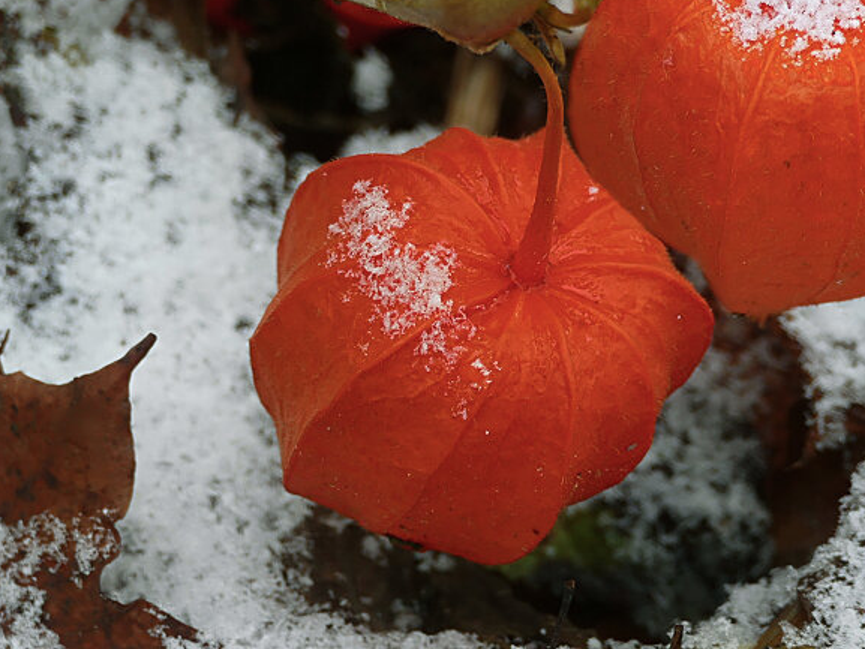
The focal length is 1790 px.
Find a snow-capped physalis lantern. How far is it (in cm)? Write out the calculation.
Pixel: (468, 342)
Opposite edges: (275, 418), (666, 257)
Apparent size = √((666 − 275)² + (418 − 257)²) = 423 px
Physical size ≈ 5.0 cm
Depth = focal length × physical size ÷ apparent size = 1790 × 5.0 ÷ 423 = 21.2 cm
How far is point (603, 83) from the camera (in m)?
0.20
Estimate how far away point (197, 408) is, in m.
0.24
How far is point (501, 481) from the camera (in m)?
0.21
